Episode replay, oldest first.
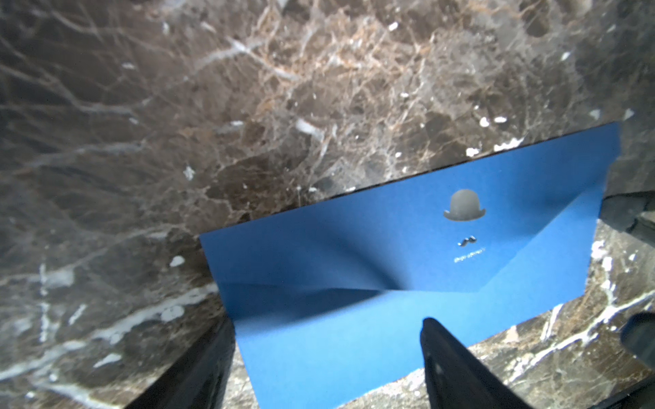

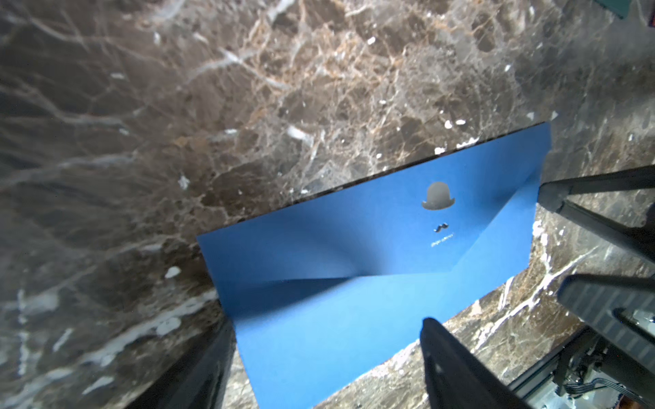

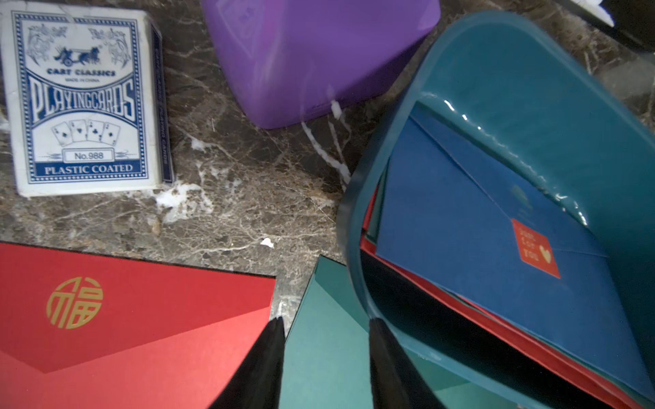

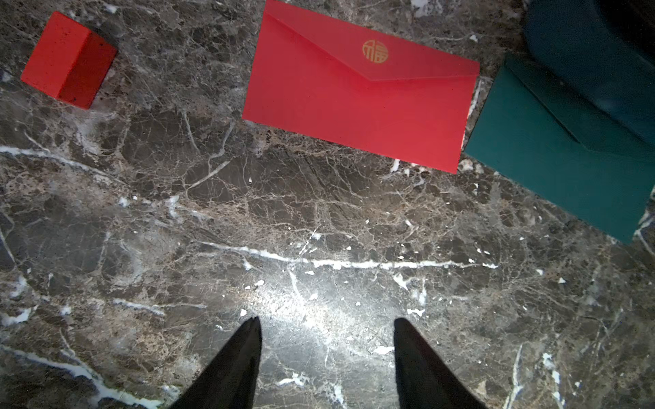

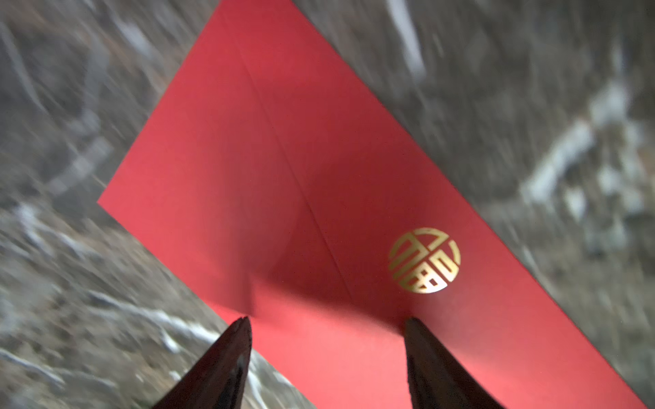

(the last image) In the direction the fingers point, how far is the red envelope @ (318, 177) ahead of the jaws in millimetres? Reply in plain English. The red envelope @ (318, 177) is 16 millimeters ahead.
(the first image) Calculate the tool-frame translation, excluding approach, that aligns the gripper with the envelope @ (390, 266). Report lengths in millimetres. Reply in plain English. About 32 millimeters right and 13 millimeters up.
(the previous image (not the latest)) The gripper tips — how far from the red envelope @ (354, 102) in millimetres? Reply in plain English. 194 millimeters, roughly.
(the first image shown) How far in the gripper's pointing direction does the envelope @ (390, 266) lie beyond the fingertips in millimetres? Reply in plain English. About 21 millimeters along the axis.
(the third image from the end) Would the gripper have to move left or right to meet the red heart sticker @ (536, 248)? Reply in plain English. Should be right.
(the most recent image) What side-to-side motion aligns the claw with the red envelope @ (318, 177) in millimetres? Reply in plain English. 1 millimeter left.
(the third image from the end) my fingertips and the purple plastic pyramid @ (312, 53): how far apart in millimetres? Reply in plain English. I estimate 104 millimeters.
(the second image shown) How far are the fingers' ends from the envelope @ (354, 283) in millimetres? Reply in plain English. Around 29 millimeters, I'd say.
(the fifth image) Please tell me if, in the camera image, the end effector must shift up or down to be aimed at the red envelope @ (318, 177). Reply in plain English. The answer is up.
